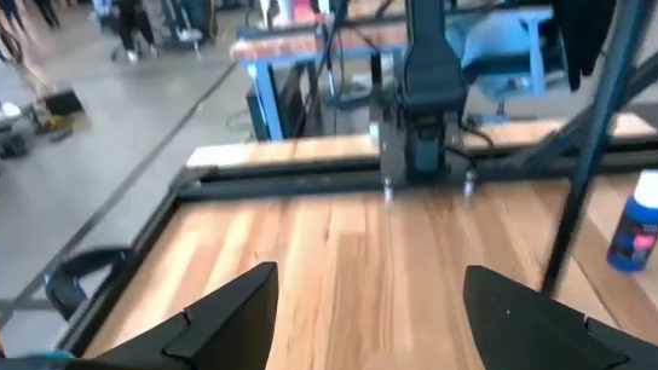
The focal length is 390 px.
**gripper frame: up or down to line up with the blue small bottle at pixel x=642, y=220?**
down

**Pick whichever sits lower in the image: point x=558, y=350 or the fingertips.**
point x=558, y=350

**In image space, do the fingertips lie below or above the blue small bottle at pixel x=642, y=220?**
below

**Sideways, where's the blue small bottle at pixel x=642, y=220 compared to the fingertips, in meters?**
right: 0.264 m

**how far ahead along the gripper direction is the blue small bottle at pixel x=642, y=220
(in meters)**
~0.234 m

